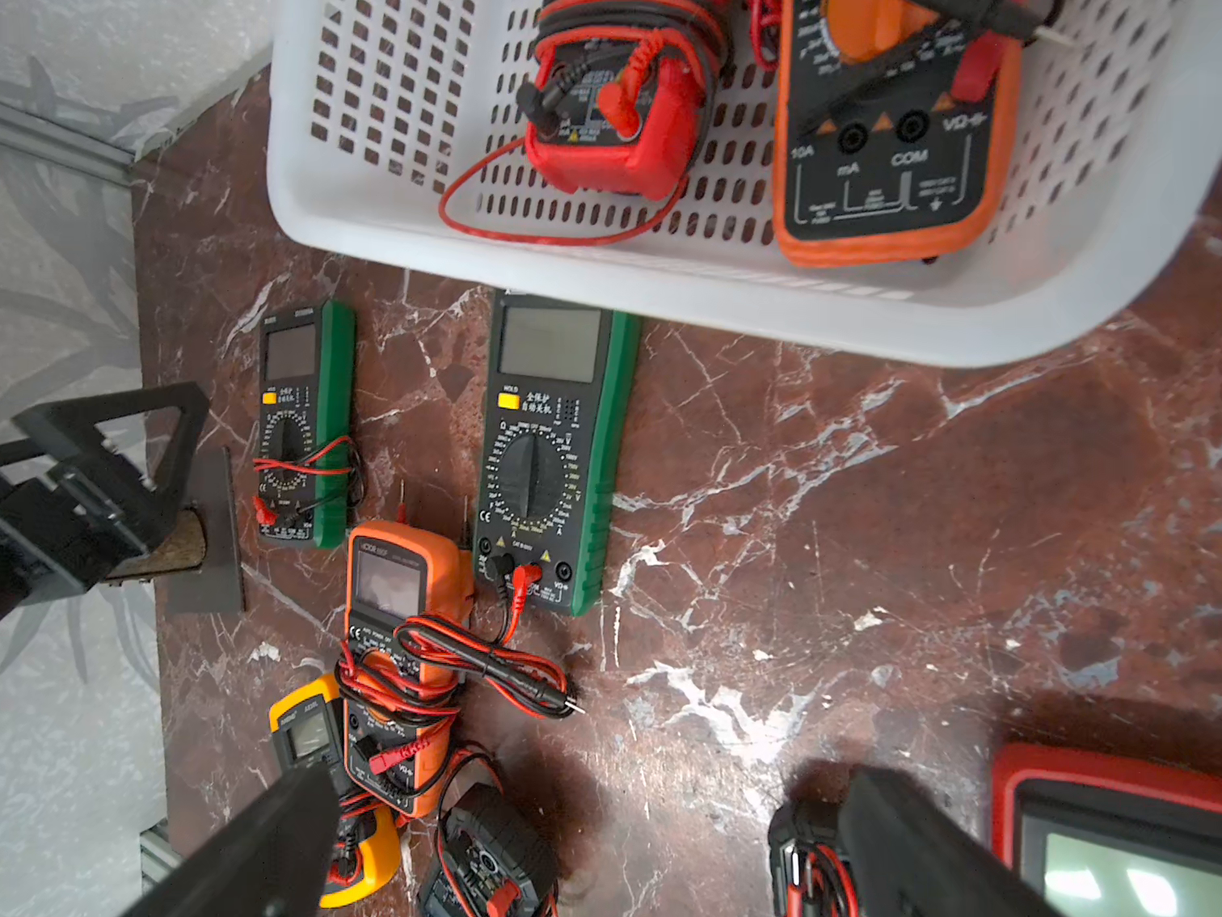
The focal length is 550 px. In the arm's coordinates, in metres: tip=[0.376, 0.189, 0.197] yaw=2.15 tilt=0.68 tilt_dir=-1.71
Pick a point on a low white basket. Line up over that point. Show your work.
Low white basket: at (366, 227)
Going straight down, the gripper lands at: (797, 584)
Offset right in the image ≈ -0.166 m
Offset up in the image ≈ 0.149 m
Image right, in the arm's axes = (cos(yaw), sin(yaw)) = (cos(2.15), sin(2.15)) = (-0.547, 0.837)
Image up, in the arm's axes = (-sin(yaw), cos(yaw)) = (-0.837, -0.547)
Move = offset right × image right + offset up × image up = -0.166 × (-0.547, 0.837) + 0.149 × (-0.837, -0.547) = (-0.034, -0.220) m
Goal = tip + move = (0.376, 0.189) + (-0.034, -0.220) = (0.342, -0.031) m
Distance to move = √((-0.034)² + (-0.220)²) = 0.223 m
Lined up to begin with (within 0.02 m)? 0.223 ≥ 0.02, so no
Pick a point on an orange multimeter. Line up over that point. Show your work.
Orange multimeter: at (885, 126)
Going straight down, the gripper lands at: (797, 584)
Offset right in the image ≈ 0.035 m
Offset up in the image ≈ 0.166 m
Image right, in the arm's axes = (cos(yaw), sin(yaw)) = (cos(2.15), sin(2.15)) = (-0.547, 0.837)
Image up, in the arm's axes = (-sin(yaw), cos(yaw)) = (-0.837, -0.547)
Move = offset right × image right + offset up × image up = 0.035 × (-0.547, 0.837) + 0.166 × (-0.837, -0.547) = (-0.158, -0.062) m
Goal = tip + move = (0.376, 0.189) + (-0.158, -0.062) = (0.218, 0.127) m
Distance to move = √((-0.158)² + (-0.062)²) = 0.170 m
Lined up to begin with (within 0.02 m)? 0.170 ≥ 0.02, so no
